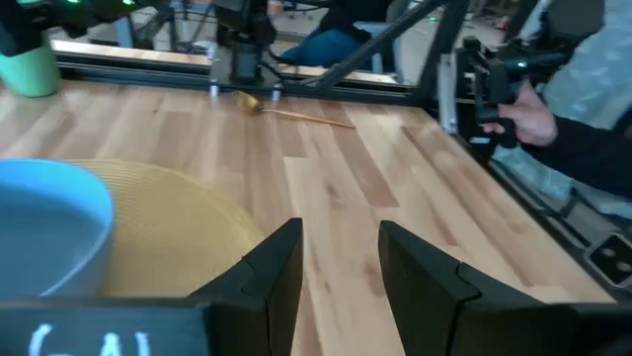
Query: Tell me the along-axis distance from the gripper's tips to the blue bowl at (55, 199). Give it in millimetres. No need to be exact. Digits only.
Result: 137
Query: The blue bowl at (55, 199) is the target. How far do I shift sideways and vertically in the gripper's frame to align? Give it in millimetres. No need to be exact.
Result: 223 left / 46 down
